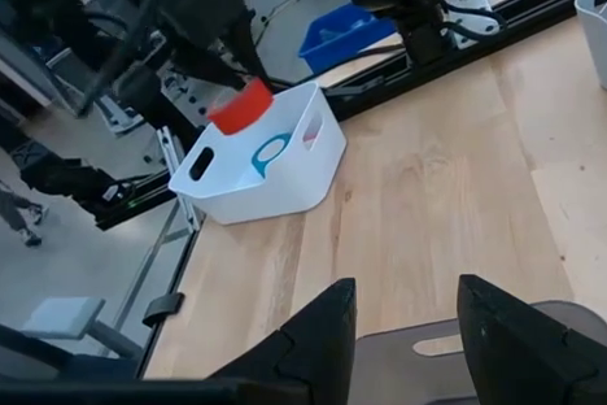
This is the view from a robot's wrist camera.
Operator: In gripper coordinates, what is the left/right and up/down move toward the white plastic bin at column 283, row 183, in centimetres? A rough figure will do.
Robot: Shift 10 centimetres to the left and 6 centimetres down.
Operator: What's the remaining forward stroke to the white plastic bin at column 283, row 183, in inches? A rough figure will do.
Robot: Close to 13 inches.
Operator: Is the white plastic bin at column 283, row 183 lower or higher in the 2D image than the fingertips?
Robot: In the 2D image, the white plastic bin at column 283, row 183 appears higher than the fingertips.
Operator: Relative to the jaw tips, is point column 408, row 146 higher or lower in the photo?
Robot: In the photo, point column 408, row 146 appears higher than the jaw tips.
